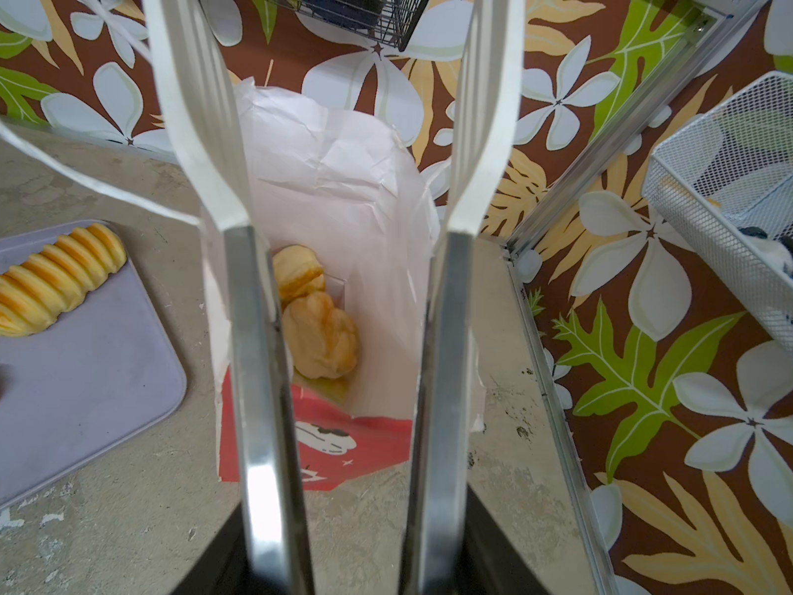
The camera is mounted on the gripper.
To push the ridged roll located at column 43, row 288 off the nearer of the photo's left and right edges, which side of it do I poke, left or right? Right.
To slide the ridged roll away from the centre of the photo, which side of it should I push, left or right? Right.
